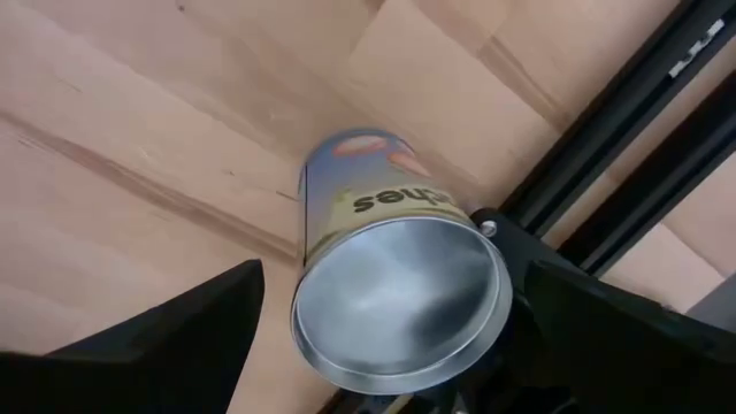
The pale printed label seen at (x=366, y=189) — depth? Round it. Along the camera's viewing axis, the pale printed label seen at (x=366, y=189) is 12 centimetres out.
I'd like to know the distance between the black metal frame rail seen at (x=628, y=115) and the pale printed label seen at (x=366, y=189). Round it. The real-world distance between the black metal frame rail seen at (x=628, y=115) and the pale printed label seen at (x=366, y=189) is approximately 16 centimetres.
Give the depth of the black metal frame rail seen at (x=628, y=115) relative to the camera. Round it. In camera coordinates, the black metal frame rail seen at (x=628, y=115) has a depth of 19 centimetres.
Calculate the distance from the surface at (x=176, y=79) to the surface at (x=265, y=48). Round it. A string stretched from the surface at (x=176, y=79) to the surface at (x=265, y=48) would measure 4 centimetres.
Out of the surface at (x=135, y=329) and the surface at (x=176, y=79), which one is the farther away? Measured from the camera, the farther of the surface at (x=135, y=329) and the surface at (x=176, y=79) is the surface at (x=176, y=79).
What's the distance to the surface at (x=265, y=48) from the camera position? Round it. Looking through the camera, the surface at (x=265, y=48) is about 17 centimetres away.
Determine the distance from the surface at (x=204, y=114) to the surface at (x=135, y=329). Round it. A straight line from the surface at (x=204, y=114) to the surface at (x=135, y=329) would be 13 centimetres long.
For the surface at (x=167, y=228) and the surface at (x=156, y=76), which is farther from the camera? Of the surface at (x=167, y=228) and the surface at (x=156, y=76), the camera is farther from the surface at (x=167, y=228).
